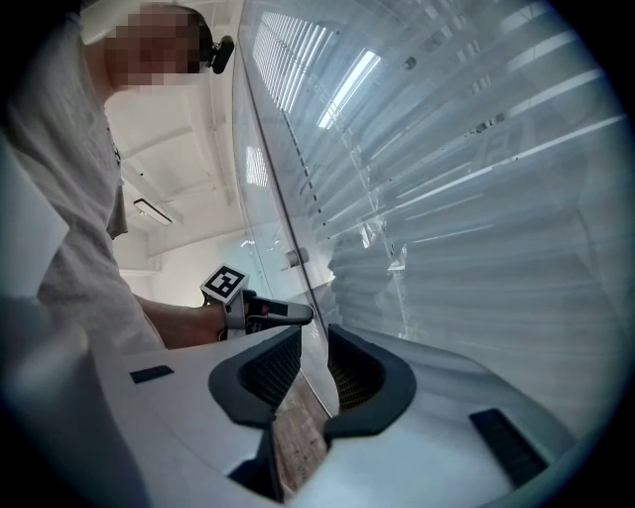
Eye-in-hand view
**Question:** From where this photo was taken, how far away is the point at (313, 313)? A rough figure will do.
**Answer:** roughly 26 cm

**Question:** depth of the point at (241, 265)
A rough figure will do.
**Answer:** roughly 400 cm

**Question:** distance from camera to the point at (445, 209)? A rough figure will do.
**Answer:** roughly 8 cm

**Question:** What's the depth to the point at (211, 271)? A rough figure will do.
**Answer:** roughly 368 cm

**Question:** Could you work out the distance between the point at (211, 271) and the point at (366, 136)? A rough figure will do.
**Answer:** roughly 466 cm

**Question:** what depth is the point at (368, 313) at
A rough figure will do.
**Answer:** roughly 18 cm

